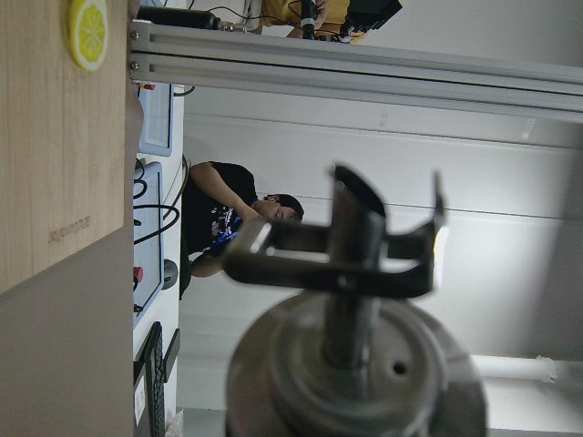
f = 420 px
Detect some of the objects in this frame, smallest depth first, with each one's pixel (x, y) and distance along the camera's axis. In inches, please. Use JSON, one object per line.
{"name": "wooden cutting board", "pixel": [62, 124], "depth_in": 13.1}
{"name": "yellow lemon slice", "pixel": [87, 18], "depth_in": 13.2}
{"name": "aluminum profile beam", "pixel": [250, 62], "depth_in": 19.3}
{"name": "blue tray", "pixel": [156, 137], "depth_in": 33.7}
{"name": "blue tray", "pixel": [148, 255], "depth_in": 34.7}
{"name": "black keyboard", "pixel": [152, 357], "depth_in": 38.7}
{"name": "black computer mouse", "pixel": [170, 268], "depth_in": 43.4}

